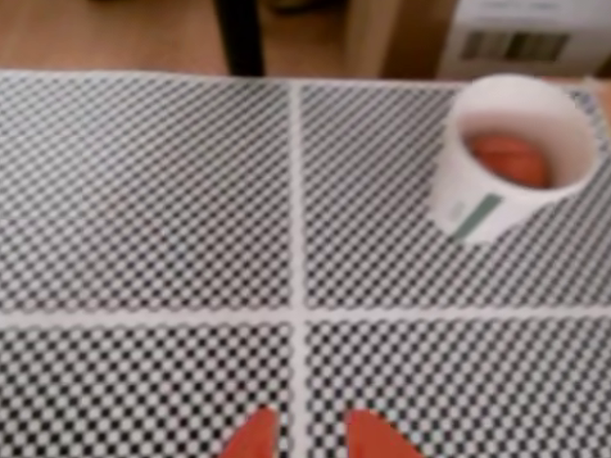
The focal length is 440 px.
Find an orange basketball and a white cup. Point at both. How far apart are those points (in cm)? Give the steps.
Orange basketball: pixel (510, 157), depth ≈ 31.4 cm
White cup: pixel (475, 204), depth ≈ 28.7 cm
Difference across the image ≈ 4.7 cm
Depth difference = 31.4 − 28.7 = 2.7 cm
Straight-line distance = √(difference across the image² + depth difference²) = √(4.7² + 2.7²) = 5.4 cm
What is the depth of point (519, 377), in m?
0.300
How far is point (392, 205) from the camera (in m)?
0.347
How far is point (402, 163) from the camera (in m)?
0.364
